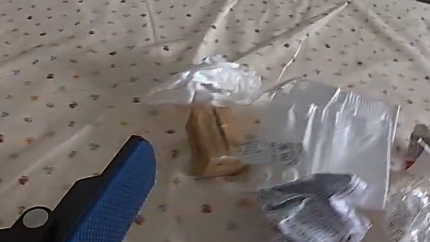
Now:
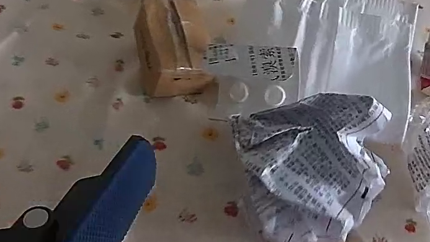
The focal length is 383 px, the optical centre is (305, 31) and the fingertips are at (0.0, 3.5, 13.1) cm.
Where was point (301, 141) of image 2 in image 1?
[306, 204]
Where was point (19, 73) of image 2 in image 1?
[96, 155]
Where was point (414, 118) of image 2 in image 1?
[395, 190]
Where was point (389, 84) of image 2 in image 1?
[373, 166]
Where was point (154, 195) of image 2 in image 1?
out of view
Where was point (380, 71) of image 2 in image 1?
[366, 157]
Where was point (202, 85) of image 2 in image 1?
[238, 169]
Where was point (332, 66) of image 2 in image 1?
[331, 154]
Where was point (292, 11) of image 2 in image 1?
[302, 116]
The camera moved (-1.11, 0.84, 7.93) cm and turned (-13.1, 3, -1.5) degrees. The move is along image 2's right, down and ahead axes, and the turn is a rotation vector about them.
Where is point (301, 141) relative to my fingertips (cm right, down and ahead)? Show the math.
Match in image 1: (306, 204)
Lens distortion: too large to triangulate
Estimated depth ≈ 13.8 cm
Right of the camera = (x - centre x) * depth / focal length = (301 - 305) * 13.8 / 383 = -0.1 cm
Down from the camera = (y - centre y) * depth / focal length = (141 - 31) * 13.8 / 383 = 4.0 cm
From the fingertips = (right, down, depth) - fingertips = (-0.1, 4.0, 13.8) - (0.0, 3.5, 13.1) = (-0.1, 0.5, 0.7) cm
Between the fingers? maybe
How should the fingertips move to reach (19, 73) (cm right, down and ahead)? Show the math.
Match in image 1: (96, 155)
Lens distortion: too large to triangulate
Estimated depth ≈ 16.1 cm
Right of the camera ≈ -15.2 cm
Down from the camera ≈ 2.3 cm
From the fingertips = (right, down, depth) - fingertips = (-15.2, 2.3, 16.1) - (0.0, 3.5, 13.1) = (-15.2, -1.2, 3.0) cm
Between the fingers? no
